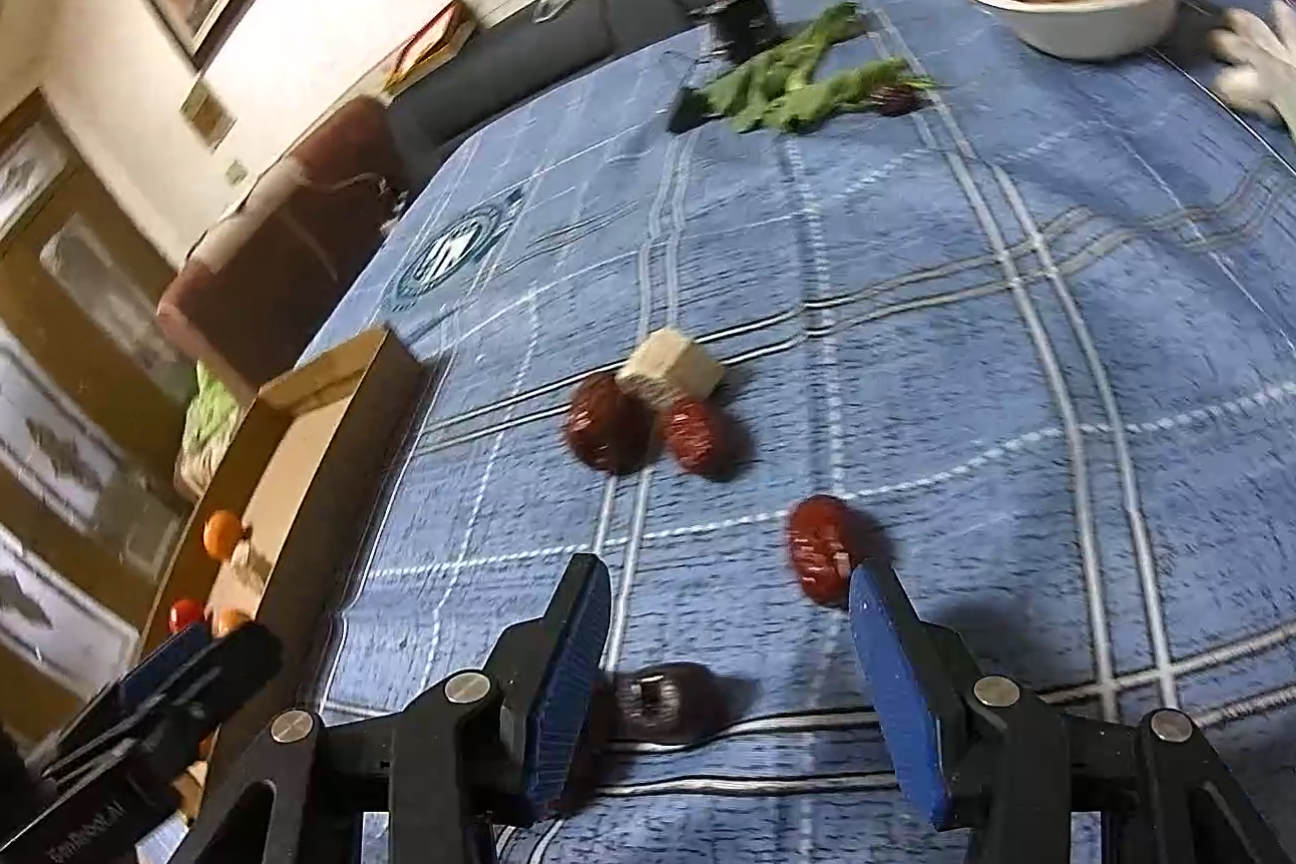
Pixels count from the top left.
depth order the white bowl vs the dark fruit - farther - The white bowl.
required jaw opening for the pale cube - 1.2in.
